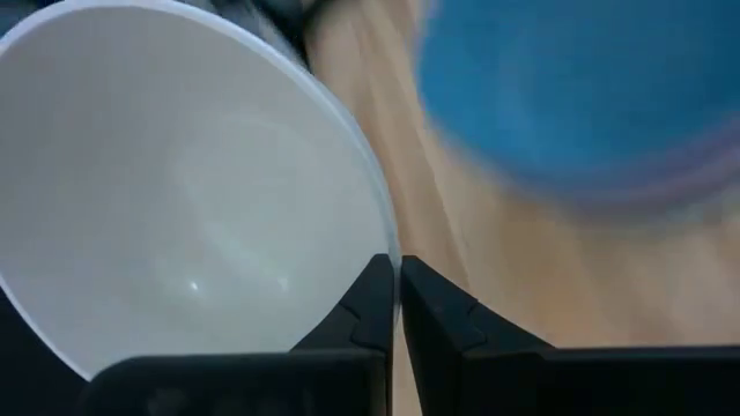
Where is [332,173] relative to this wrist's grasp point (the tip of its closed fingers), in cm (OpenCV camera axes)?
(-2.2, -2.9, 1.6)

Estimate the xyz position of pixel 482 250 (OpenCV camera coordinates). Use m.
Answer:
(0.105, 0.040, 0.346)

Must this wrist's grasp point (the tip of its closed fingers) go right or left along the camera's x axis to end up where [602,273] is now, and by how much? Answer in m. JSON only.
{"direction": "right", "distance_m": 0.165}

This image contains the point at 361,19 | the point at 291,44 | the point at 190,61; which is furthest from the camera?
the point at 291,44

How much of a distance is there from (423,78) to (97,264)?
169mm

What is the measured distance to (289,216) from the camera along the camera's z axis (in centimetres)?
14.2

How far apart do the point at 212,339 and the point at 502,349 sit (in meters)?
0.131

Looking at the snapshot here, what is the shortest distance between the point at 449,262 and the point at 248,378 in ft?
1.135

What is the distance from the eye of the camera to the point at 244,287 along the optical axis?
0.155 m

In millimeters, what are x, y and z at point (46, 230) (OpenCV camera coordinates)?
(-120, 9, 140)

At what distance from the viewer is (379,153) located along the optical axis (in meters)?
0.453

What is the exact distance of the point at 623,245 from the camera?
10.78 inches

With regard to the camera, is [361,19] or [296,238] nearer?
[296,238]

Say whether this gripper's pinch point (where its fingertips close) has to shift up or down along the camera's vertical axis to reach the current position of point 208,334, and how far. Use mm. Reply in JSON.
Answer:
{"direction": "down", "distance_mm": 34}

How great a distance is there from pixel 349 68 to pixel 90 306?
0.445 meters

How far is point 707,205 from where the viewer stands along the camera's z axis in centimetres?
24.7

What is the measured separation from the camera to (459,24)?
199 millimetres

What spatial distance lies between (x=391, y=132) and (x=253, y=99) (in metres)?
0.335

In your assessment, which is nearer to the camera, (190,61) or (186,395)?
(186,395)

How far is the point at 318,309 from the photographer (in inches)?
5.66

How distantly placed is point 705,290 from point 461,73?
21.3 centimetres

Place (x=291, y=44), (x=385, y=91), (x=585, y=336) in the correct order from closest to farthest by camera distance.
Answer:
1. (x=585, y=336)
2. (x=385, y=91)
3. (x=291, y=44)

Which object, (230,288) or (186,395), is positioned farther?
(230,288)

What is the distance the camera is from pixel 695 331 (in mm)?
240

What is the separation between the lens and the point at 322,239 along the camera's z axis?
138mm

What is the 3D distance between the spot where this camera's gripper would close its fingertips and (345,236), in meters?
0.030

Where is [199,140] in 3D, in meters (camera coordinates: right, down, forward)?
(-0.062, -0.024, 0.138)
